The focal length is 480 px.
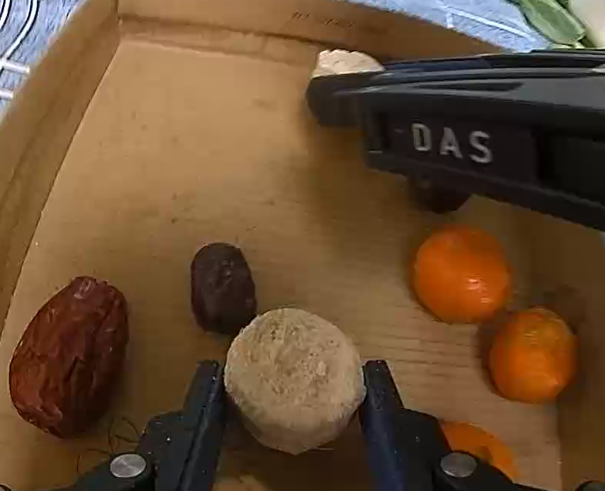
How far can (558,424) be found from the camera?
14.9 centimetres

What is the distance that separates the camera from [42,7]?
0.188 meters

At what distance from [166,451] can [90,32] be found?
6.30 inches

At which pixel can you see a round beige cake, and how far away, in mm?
(293, 393), 101 mm

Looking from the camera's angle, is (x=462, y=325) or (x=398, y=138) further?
(x=462, y=325)

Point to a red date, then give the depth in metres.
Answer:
(69, 355), 0.103 metres

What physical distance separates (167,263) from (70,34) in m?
0.094

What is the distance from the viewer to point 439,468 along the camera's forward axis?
2.91 inches

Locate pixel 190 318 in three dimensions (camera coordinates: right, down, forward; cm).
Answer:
(-3.4, 2.2, 13.9)

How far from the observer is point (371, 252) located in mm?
167

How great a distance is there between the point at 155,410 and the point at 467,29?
0.281 metres

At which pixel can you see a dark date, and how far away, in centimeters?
(223, 286), 12.9 centimeters

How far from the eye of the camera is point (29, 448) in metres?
0.108

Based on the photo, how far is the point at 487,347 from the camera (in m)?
0.158

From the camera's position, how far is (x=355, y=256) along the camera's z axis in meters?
0.164

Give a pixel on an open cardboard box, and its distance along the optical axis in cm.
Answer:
[63,100], 15.3 cm

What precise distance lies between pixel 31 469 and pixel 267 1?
194 millimetres

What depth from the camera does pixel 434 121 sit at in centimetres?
8.0

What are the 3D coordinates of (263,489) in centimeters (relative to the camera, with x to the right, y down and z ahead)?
(-0.9, 5.9, 10.3)

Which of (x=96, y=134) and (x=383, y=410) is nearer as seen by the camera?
(x=383, y=410)

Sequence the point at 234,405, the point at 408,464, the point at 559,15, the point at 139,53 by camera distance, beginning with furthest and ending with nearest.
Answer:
the point at 559,15 > the point at 139,53 > the point at 234,405 > the point at 408,464
